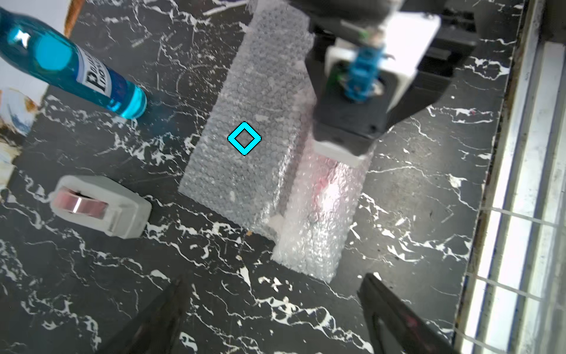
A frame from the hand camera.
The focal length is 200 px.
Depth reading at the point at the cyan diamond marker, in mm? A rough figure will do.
289mm.
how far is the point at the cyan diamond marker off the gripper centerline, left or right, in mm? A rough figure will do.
Left 46mm.
